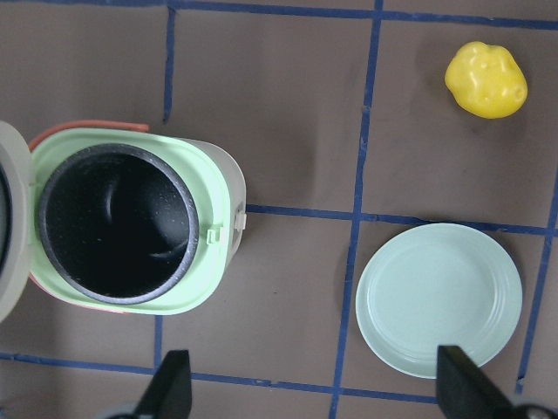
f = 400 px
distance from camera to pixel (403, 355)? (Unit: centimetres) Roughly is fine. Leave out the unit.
52
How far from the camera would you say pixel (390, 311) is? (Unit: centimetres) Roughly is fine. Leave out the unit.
51
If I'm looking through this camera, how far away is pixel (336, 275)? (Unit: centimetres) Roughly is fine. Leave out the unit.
52
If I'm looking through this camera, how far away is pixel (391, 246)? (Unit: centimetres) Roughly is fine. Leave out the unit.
49
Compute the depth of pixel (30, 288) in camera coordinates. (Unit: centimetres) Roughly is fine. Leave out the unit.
55
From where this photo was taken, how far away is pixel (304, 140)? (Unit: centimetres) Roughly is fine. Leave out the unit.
50
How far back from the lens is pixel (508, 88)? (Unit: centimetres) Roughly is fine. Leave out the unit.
43
